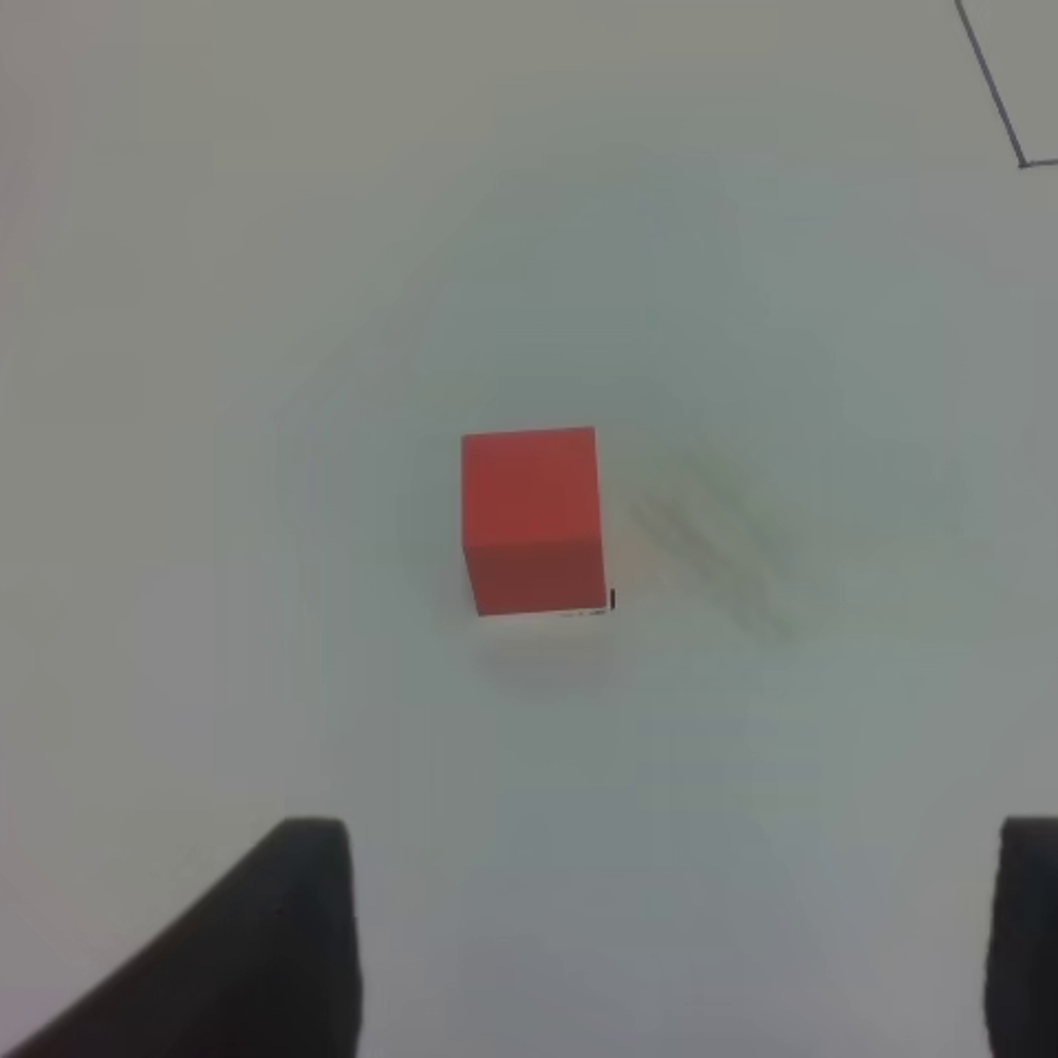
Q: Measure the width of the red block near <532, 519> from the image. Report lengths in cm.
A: 3.8 centimetres.
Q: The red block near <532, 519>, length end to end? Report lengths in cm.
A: 5.3 centimetres.
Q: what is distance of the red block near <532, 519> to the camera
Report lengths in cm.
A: 37.2 centimetres.
